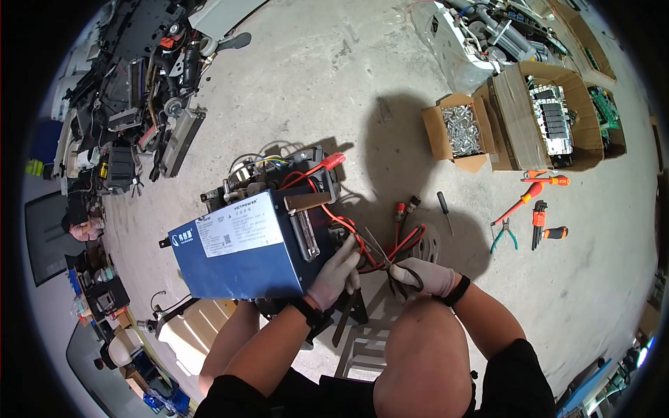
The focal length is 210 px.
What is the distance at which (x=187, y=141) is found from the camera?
699mm

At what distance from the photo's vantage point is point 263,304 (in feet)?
1.477

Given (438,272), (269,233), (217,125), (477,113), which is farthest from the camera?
(217,125)

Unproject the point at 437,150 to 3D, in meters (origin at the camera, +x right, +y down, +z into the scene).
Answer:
(0.247, -0.198, 0.524)

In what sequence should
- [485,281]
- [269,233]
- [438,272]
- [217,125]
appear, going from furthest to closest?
[217,125]
[485,281]
[438,272]
[269,233]

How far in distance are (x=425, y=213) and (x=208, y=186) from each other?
847 mm

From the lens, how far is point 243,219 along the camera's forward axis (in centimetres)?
31.9

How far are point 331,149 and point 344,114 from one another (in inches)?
4.62

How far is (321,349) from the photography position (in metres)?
0.800

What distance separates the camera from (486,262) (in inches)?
23.82

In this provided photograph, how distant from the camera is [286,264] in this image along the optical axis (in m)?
0.320

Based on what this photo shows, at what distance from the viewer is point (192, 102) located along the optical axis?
69.5 centimetres

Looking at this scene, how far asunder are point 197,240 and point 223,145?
0.521m

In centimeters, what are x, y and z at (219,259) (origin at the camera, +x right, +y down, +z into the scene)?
(-24.5, 7.0, 35.6)

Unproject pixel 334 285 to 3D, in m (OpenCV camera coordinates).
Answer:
(-0.024, 0.115, 0.379)

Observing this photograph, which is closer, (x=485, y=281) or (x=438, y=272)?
(x=438, y=272)

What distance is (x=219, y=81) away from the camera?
25.41 inches

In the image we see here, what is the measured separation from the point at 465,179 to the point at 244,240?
600 mm

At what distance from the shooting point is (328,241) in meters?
0.513

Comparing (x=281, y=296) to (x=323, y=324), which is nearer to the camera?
(x=281, y=296)

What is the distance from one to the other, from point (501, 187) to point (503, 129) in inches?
8.82

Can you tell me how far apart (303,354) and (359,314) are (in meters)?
0.491
